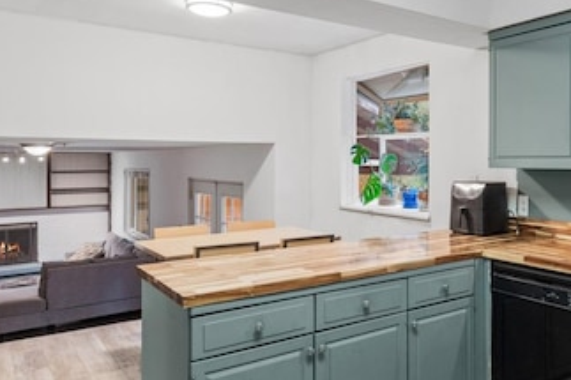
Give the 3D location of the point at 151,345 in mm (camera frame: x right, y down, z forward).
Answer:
(-524, 631, 2335)

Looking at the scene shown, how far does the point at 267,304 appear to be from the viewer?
212 centimetres

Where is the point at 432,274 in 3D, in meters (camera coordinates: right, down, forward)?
(0.71, 0.41, 2.54)

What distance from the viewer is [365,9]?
2.71 m

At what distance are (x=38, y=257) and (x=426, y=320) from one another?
8.86 m

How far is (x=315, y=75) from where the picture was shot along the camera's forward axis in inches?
214

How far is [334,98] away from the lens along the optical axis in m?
5.10

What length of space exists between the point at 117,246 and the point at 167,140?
2.06 meters

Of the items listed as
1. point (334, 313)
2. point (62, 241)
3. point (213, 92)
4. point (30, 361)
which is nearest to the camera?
point (334, 313)

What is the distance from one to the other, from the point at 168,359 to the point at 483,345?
61.1 inches

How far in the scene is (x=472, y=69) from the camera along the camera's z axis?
3.56 meters

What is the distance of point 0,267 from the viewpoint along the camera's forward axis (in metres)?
9.64

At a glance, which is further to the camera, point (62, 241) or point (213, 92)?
point (62, 241)

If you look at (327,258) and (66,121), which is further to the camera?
(66,121)

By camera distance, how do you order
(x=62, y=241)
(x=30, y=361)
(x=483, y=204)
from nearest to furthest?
(x=483, y=204), (x=30, y=361), (x=62, y=241)

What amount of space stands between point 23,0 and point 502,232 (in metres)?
3.44

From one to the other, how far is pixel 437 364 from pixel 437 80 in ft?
7.01

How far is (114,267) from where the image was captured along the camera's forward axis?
5.38 meters

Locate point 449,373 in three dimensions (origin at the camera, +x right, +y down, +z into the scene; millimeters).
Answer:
(817, 910, 2608)

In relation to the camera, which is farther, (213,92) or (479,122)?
(213,92)

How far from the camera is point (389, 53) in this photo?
4.37 meters

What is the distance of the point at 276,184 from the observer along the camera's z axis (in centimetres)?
535

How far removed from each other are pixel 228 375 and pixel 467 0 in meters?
2.29
